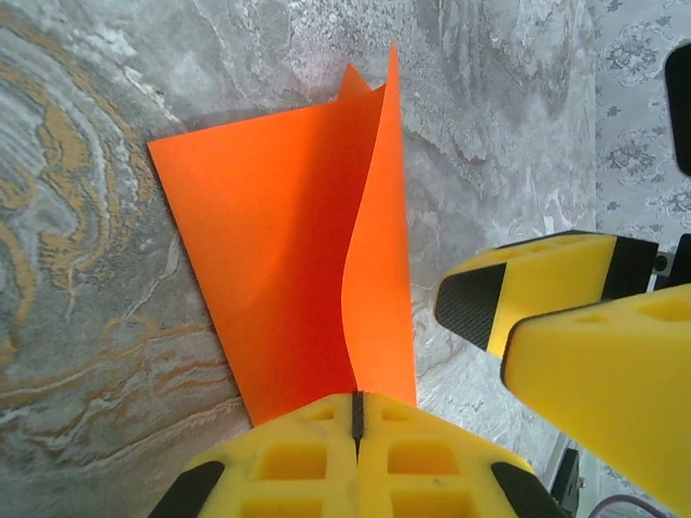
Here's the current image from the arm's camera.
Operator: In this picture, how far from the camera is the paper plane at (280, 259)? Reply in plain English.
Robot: About 3.9in from the camera.
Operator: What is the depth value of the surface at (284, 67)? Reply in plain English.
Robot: Depth: 4.1in.
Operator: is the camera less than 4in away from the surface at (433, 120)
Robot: No.
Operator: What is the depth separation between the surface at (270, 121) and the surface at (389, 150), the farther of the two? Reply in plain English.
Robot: Just about 1.3in.
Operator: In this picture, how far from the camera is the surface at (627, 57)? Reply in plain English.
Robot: It's about 19.1in away.
